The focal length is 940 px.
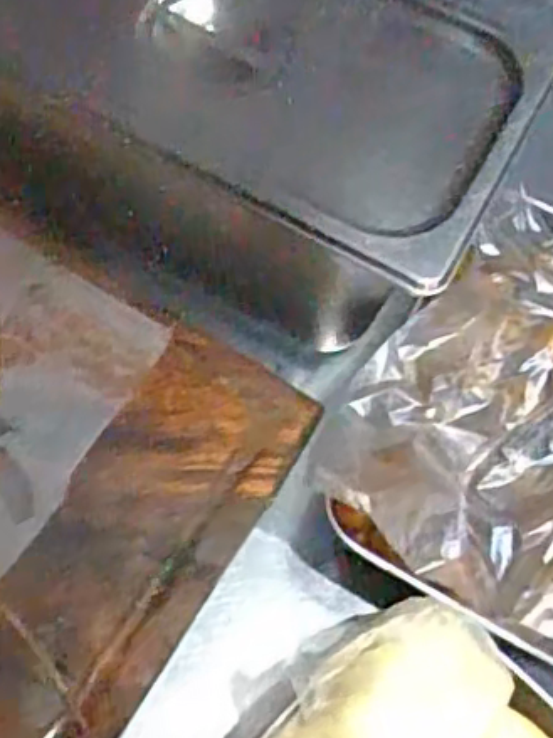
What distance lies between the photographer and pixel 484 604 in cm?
45.6

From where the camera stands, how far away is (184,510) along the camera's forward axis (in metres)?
0.459

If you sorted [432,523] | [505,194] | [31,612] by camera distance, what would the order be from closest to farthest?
[31,612] → [432,523] → [505,194]

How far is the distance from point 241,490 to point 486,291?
17.0cm

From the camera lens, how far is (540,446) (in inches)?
18.91

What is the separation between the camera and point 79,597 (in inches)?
16.81

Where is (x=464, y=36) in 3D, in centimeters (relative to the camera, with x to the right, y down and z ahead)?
(9.9, -17.6, 49.5)

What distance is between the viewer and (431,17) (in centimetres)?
50.0

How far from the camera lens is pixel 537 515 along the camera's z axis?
1.524 ft

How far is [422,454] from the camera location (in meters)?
0.469

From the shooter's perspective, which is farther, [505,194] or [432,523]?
[505,194]

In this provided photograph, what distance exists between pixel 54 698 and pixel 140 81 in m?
0.310

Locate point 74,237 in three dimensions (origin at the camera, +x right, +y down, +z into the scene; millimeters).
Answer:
(-111, -72, 509)

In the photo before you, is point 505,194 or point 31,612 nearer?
point 31,612

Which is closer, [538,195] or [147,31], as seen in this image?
[147,31]

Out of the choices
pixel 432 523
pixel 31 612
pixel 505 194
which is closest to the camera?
pixel 31 612

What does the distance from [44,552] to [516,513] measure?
22.6cm

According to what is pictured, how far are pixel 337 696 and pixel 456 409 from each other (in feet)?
0.533

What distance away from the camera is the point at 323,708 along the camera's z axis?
0.392 meters

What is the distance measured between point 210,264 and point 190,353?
49 mm

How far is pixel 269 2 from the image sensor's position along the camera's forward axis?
498mm

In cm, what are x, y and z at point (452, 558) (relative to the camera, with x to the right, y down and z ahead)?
(8.5, 9.2, 46.7)

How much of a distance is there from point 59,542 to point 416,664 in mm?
167
